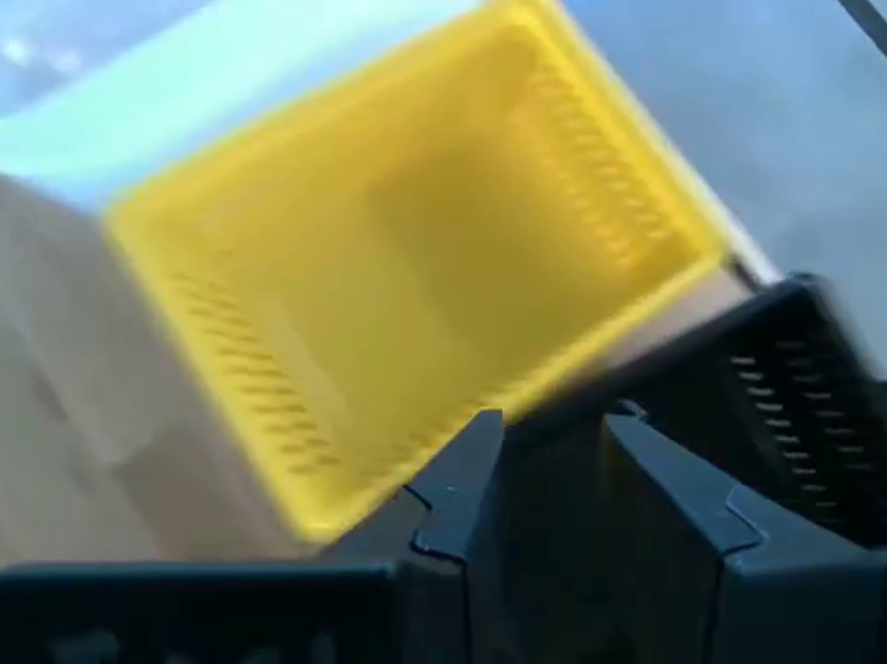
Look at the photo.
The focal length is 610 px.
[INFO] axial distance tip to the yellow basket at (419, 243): 193 mm.
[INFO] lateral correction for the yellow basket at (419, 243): Left.
